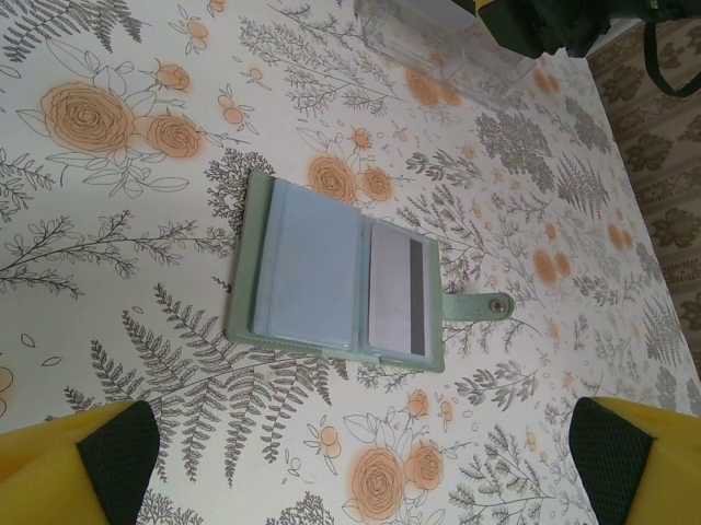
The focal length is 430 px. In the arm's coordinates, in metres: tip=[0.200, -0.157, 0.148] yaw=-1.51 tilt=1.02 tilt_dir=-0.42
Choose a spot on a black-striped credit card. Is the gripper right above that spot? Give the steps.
Black-striped credit card: pixel (398, 314)
Where the gripper would land: (182, 433)
Error right in the image ~ 0.128 m
Error up in the image ~ 0.075 m
Image right, in the arm's axes = (cos(yaw), sin(yaw)) = (cos(-1.51), sin(-1.51)) = (0.061, -0.998)
Image up, in the arm's axes = (-sin(yaw), cos(yaw)) = (0.998, 0.061)
Move = error right * image right + error up * image up = 0.128 * (0.061, -0.998) + 0.075 * (0.998, 0.061) = (0.083, -0.123) m
New position = tip + move = (0.200, -0.157) + (0.083, -0.123) = (0.283, -0.280) m
Length of the move = sqrt(0.083**2 + (-0.123)**2) = 0.148 m
Lined up (within 0.02 m)? 0.148 >= 0.02, so no
